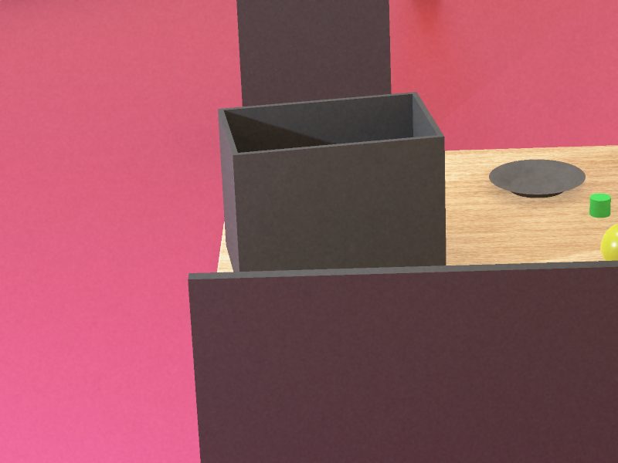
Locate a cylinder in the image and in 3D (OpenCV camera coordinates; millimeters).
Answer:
(599, 205), at (448, -40, 3043)

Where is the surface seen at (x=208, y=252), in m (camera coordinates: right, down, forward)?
(-0.230, 0.048, 4.508)

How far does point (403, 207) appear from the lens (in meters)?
2.811

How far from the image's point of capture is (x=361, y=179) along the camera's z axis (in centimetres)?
278.5

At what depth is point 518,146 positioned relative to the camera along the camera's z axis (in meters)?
5.063

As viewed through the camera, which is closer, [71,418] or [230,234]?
[230,234]

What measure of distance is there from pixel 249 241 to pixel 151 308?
1476 millimetres

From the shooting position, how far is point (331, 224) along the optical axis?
9.203ft

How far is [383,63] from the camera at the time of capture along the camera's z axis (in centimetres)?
490.0

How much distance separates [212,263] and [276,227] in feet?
5.470

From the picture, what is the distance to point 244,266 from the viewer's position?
9.218 ft

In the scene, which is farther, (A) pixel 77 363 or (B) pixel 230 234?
(A) pixel 77 363

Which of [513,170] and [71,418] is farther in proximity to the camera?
[71,418]

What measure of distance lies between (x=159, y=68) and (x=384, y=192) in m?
3.054

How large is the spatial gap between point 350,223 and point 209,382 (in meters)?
0.345

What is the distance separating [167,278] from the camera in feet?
14.376

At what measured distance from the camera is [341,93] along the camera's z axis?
4.932 meters

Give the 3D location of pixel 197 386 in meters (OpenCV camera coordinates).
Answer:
(-0.148, 0.205, 2.615)
